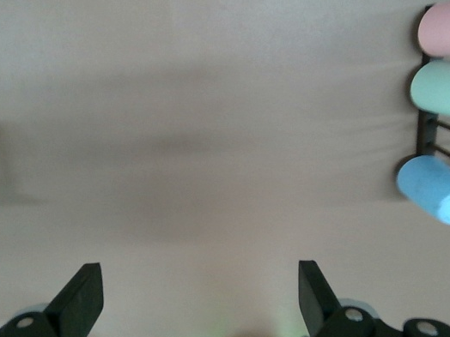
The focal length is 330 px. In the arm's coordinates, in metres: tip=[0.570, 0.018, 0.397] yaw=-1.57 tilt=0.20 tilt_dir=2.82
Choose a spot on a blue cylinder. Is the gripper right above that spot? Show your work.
Blue cylinder: pixel (438, 189)
Going straight down, the gripper lands at: (229, 107)
Gap right in the image ~ 0.298 m
Gap up in the image ~ -0.096 m
Image right, in the arm's axes = (cos(yaw), sin(yaw)) = (cos(-1.57), sin(-1.57)) = (0.001, -1.000)
Image up, in the arm's axes = (-sin(yaw), cos(yaw)) = (1.000, 0.001)
Move = gap right * image right + gap up * image up = 0.298 * (0.001, -1.000) + (-0.096) * (1.000, 0.001) = (-0.096, -0.298) m
Target = tip + move = (0.570, 0.018) + (-0.096, -0.298) = (0.474, -0.280) m
Distance to move = sqrt((-0.096)**2 + (-0.298)**2) = 0.313 m
Lined up (within 0.02 m)? 0.313 >= 0.02, so no
